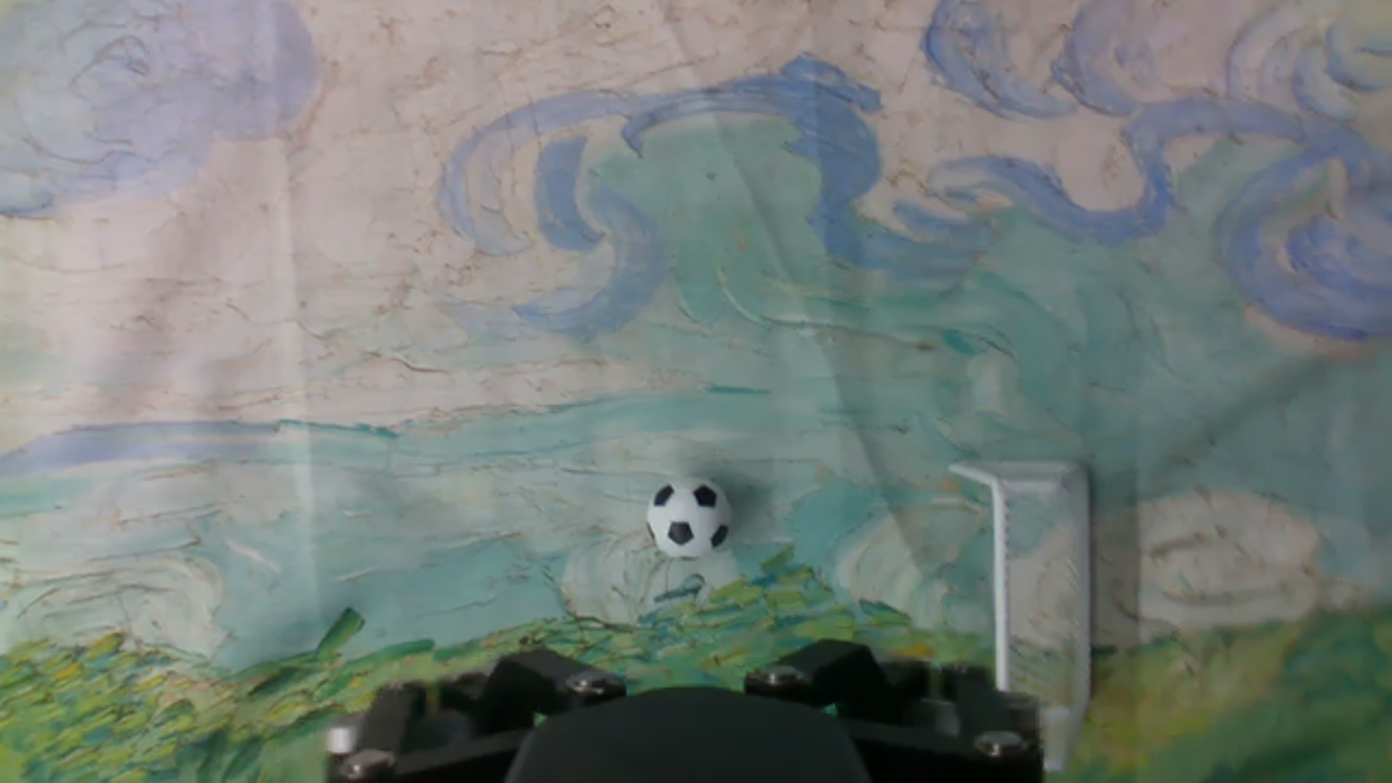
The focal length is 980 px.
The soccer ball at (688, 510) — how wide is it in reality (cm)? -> Best guess: 3.2 cm.
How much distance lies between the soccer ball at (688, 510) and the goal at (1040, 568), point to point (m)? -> It's about 0.158 m.
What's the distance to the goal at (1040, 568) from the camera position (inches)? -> About 16.7 in from the camera.
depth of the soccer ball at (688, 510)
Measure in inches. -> The soccer ball at (688, 510) sits about 15.2 in away.
